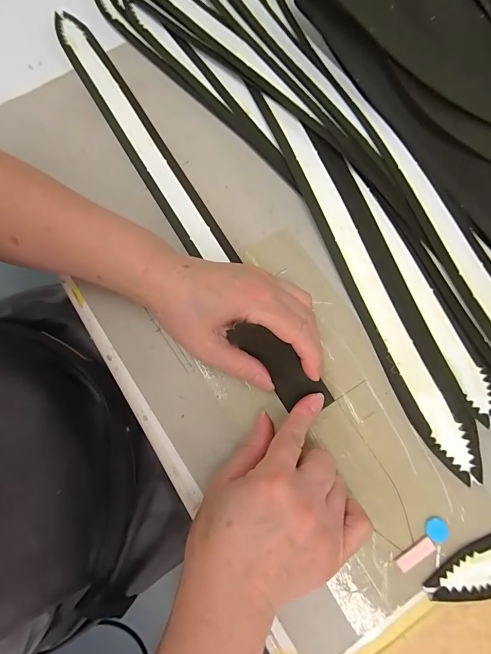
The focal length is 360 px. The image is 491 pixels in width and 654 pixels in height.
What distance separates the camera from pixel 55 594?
22.9 centimetres

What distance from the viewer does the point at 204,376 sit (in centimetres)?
29.2

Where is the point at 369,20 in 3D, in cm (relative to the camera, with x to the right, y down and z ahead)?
(10.5, -26.0, 30.3)

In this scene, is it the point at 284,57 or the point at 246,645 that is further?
the point at 284,57

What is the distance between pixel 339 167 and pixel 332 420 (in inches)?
8.40

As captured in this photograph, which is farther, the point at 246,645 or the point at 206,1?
the point at 206,1

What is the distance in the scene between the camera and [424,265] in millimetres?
290

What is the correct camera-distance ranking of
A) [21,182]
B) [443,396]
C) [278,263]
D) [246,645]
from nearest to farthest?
[246,645], [21,182], [443,396], [278,263]

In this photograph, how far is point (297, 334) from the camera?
0.801 ft

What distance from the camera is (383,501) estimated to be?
0.877 ft

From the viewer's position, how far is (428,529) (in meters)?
0.26

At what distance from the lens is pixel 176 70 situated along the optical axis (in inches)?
14.04

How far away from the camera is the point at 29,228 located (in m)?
0.25

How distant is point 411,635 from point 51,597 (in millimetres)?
241

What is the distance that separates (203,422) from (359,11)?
0.36 m

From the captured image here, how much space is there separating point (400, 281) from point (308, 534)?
200mm

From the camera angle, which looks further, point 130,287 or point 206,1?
point 206,1

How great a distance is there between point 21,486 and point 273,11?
1.555ft

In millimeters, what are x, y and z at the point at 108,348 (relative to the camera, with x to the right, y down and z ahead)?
(-113, 18, 297)

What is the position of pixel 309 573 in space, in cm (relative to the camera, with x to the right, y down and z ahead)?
(3.8, 14.6, 21.2)

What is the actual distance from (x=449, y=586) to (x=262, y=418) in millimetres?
174

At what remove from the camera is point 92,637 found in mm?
413

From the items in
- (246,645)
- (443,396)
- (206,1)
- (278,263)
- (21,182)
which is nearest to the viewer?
(246,645)
